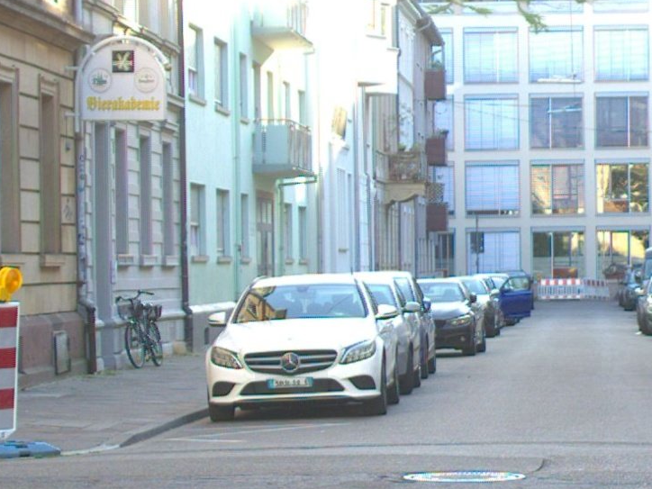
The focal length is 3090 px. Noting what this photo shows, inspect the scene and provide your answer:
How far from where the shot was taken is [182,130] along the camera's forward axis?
49.1m

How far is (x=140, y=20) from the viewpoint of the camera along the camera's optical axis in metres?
43.8

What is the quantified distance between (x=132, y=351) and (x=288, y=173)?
21.1 metres

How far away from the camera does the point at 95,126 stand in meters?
40.7

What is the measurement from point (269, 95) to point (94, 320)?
2267 cm

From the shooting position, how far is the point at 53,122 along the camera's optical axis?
37.6 metres

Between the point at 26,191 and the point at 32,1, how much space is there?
7.59ft

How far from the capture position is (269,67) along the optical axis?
62.1m

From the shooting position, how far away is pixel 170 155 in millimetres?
47949

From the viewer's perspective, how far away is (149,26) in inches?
1791

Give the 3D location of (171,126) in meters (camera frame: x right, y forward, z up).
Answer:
(-2.37, 47.51, 1.80)

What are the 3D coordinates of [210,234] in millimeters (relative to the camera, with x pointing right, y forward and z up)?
(-1940, 51726, 158)

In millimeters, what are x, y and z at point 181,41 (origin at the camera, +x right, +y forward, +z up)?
(-2260, 48555, 3146)

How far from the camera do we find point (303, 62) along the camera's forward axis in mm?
67107

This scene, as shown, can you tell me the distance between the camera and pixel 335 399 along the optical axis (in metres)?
31.0
